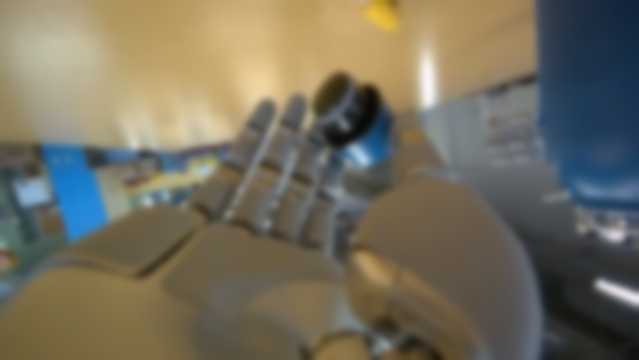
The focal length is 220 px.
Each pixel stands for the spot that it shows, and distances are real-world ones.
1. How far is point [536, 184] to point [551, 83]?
About 433.0cm.
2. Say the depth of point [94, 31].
Estimated at 22.7cm.
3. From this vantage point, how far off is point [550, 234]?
Close to 316.9cm.
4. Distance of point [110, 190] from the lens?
Maybe 418.1cm.
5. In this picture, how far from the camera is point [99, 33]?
Its depth is about 23.1cm.
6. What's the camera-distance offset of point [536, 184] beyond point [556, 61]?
Depth difference is 306.9cm.
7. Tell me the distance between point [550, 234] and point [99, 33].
Estimated: 470.1cm.
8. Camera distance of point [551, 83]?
Maybe 13.4cm.
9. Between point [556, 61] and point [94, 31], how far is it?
Roughly 38.9cm in a straight line.
